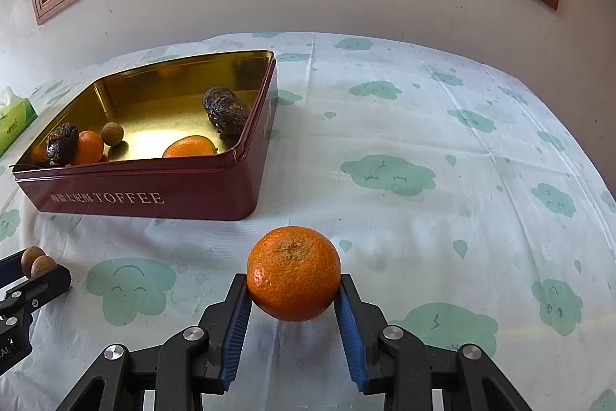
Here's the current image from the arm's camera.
Width-wise, the tangerine at (292, 266) comes in at 3.8cm.
In the depth comparison of the tangerine at (292, 266) and the mandarin at (90, 146), the closer one is the tangerine.
Going straight from the mandarin at (90, 146) to the tangerine at (292, 266) covers 22.5cm.
